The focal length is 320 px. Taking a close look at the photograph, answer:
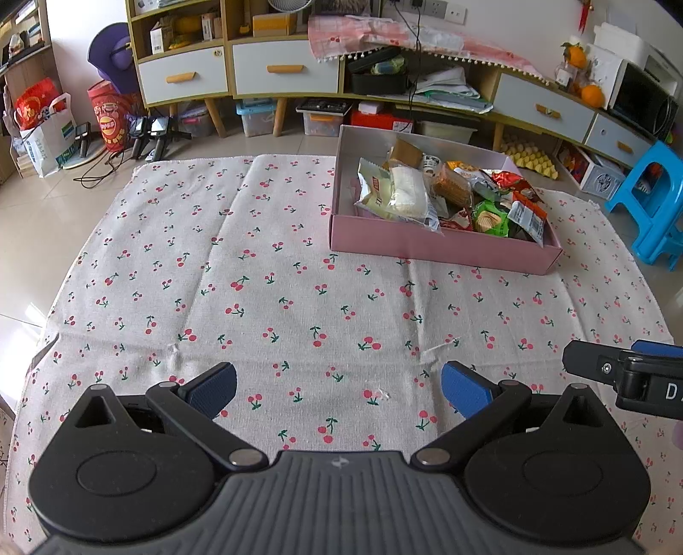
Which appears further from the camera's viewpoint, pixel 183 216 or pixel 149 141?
pixel 149 141

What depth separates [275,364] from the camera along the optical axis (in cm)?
23.7

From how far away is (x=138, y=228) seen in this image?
12.83 inches

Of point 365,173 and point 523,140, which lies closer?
point 365,173

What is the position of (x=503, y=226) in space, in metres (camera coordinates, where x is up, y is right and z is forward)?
(0.064, 0.167, 0.288)

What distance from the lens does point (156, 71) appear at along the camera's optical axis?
816mm

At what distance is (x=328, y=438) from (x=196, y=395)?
0.455 feet

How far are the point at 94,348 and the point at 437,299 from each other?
0.329 metres

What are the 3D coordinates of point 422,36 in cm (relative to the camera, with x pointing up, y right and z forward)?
(84.5, 27.8, 77.7)

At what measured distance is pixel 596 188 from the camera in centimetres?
104.6

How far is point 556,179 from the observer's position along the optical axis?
3.617 feet

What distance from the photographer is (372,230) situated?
28.5cm

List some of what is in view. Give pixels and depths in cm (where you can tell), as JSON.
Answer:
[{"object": "pink box", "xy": [440, 248], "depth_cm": 29.6}, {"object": "cherry-print cloth", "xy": [256, 278], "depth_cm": 28.8}, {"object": "blue plastic stool", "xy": [658, 201]}]

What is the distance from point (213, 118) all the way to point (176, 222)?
965 millimetres

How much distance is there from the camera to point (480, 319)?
10.86 inches

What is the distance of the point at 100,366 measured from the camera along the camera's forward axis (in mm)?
221

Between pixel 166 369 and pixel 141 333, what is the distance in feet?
0.160

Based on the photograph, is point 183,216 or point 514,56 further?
point 514,56
